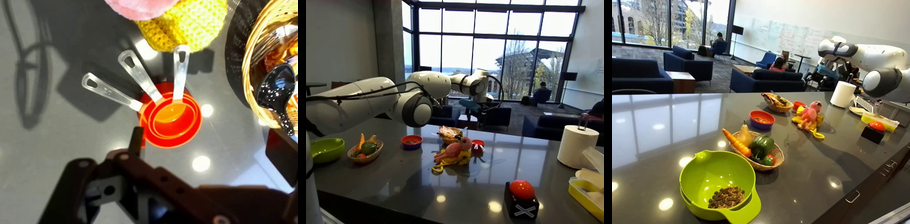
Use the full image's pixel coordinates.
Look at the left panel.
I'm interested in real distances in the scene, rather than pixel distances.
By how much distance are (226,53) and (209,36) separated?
9.1 cm

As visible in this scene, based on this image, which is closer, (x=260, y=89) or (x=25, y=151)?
(x=260, y=89)

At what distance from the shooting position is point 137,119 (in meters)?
0.367

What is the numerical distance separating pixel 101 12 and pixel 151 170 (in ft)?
0.841

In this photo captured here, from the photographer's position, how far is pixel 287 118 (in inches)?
12.21

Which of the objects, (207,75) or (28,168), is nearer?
(207,75)

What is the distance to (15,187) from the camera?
15.99 inches

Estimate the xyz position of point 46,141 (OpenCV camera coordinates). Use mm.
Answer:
(-159, 46, 369)

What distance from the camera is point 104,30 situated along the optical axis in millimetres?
305

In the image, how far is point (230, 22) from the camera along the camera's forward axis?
0.311 m

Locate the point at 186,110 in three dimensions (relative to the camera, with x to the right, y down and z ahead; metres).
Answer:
(0.054, -0.003, 0.326)

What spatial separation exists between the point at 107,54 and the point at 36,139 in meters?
0.175

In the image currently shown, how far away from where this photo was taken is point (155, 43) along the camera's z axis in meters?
0.293

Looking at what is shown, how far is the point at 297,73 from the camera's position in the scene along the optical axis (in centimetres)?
29.5

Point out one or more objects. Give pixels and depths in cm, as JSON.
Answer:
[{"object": "textured yellow knitted cloth", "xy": [190, 25], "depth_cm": 24.7}, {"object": "round tan wicker basket", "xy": [247, 71], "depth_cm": 27.0}, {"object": "black plastic spoon", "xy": [277, 87], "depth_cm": 28.8}]

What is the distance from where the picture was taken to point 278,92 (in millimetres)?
292

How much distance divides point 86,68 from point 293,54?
0.913 ft

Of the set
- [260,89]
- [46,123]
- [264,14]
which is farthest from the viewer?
[46,123]
